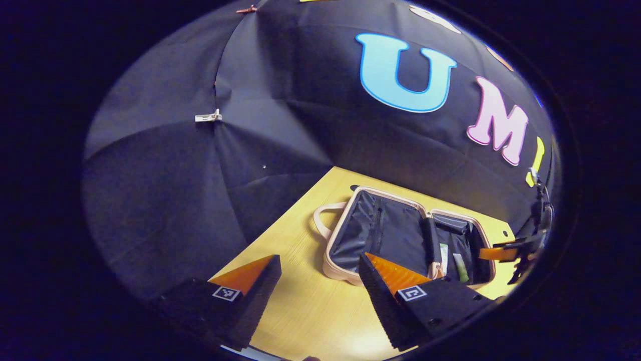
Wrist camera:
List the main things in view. Open suitcase, wooden table, gripper jaws, black cloth, colourful letters, clips
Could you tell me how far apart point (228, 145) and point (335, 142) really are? ~39.4 cm
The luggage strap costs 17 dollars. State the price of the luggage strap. The luggage strap costs 17 dollars.
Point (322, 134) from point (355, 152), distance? ~14.9 cm
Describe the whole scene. A wide fisheye view shows a light wooden table with an open, dark-lined suitcase on it. Black cloth hangs behind the table, decorated with large colourful letters, including a blue U and a pink M. Black and orange gripper jaws reach in from the bottom of the view.
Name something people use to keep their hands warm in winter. Mittens
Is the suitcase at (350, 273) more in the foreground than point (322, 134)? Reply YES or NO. YES
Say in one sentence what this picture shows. An open suitcase lies on a wooden table in front of a black cloth backdrop, with gripper jaws in the foreground.
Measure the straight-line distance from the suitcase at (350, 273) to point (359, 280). ~3.1 cm
